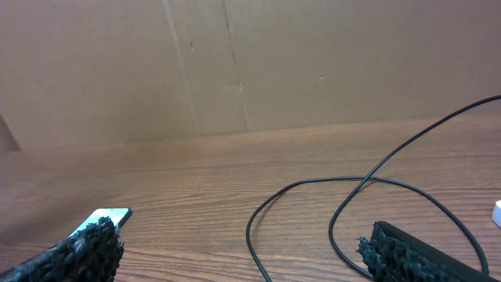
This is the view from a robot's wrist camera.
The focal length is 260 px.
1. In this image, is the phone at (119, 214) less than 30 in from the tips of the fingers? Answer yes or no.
yes
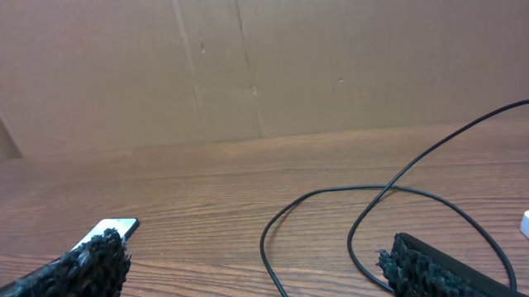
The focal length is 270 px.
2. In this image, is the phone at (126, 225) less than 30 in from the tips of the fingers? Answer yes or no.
yes
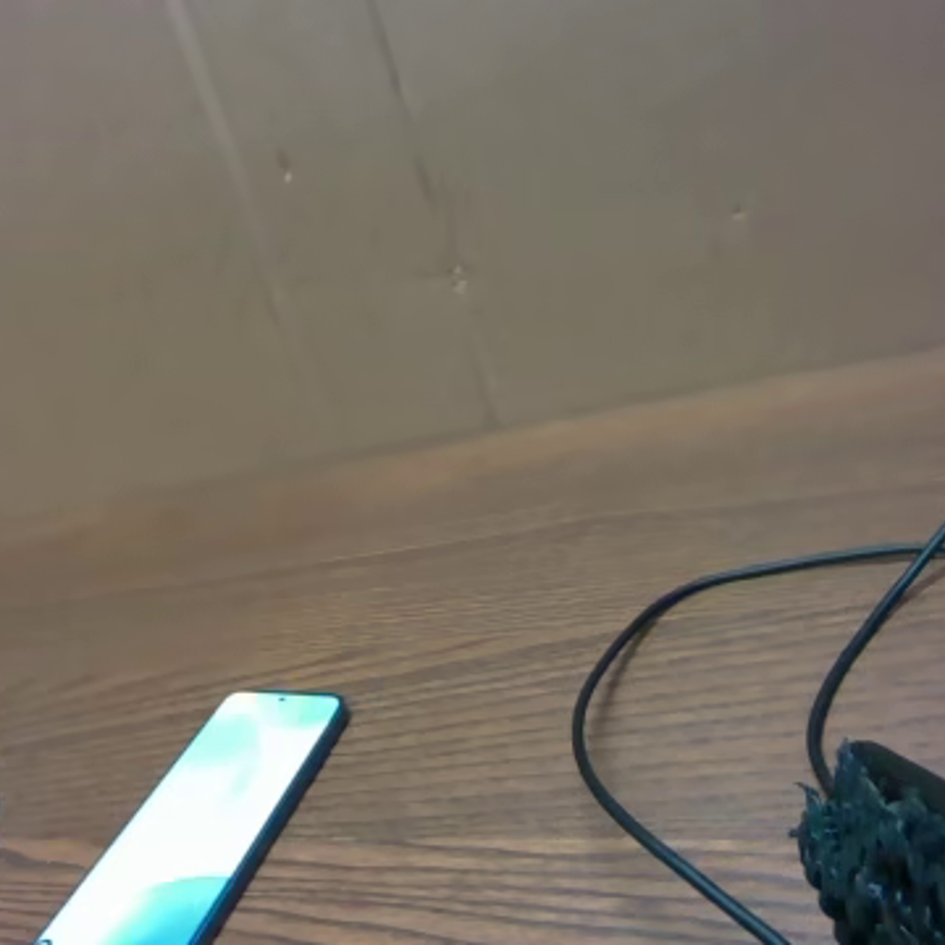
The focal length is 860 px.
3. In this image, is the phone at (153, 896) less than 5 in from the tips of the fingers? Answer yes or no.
no
